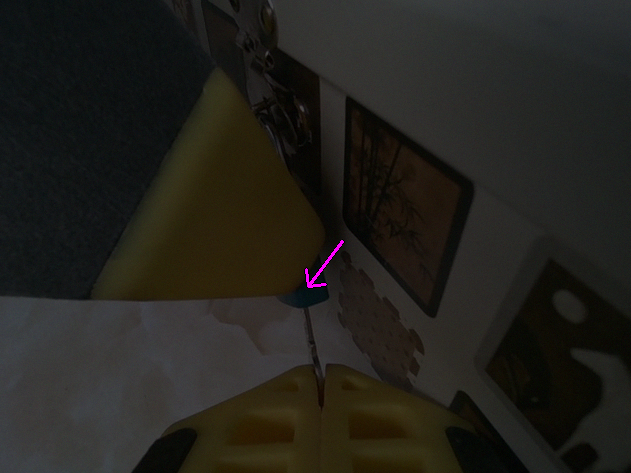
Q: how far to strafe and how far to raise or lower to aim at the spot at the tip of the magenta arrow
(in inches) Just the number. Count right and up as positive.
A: [-0.1, +1.1]
